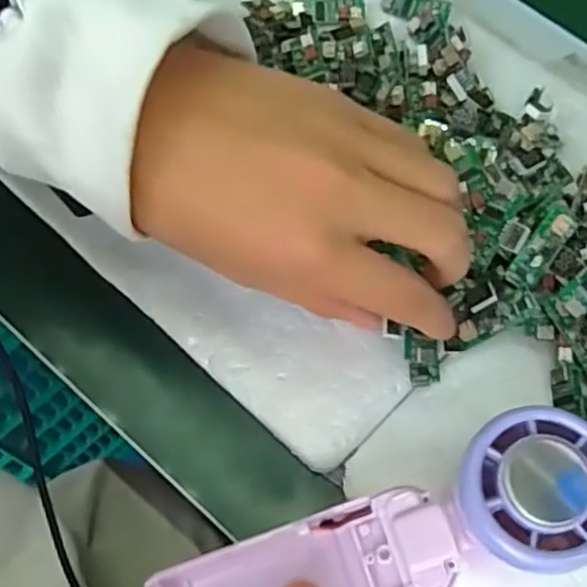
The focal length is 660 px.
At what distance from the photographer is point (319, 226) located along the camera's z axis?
212 mm

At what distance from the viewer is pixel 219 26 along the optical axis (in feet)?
0.768

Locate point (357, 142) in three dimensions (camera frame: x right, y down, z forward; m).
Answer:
(0.024, -0.049, 0.228)

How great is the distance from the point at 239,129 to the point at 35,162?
68mm

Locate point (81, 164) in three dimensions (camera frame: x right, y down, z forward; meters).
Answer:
(-0.065, -0.039, 0.227)

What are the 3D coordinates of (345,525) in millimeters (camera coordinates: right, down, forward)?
(21, 87, 236)

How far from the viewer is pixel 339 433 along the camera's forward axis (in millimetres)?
275

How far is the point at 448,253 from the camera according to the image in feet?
0.773

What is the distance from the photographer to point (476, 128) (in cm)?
32.1

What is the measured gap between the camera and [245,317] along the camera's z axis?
0.991ft

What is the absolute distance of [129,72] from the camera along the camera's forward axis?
20.9 centimetres

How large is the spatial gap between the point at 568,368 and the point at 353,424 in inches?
3.80

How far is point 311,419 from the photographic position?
279 mm

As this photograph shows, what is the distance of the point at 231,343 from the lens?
0.974ft

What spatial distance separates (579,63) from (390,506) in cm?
29.5

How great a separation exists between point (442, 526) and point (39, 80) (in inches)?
7.49
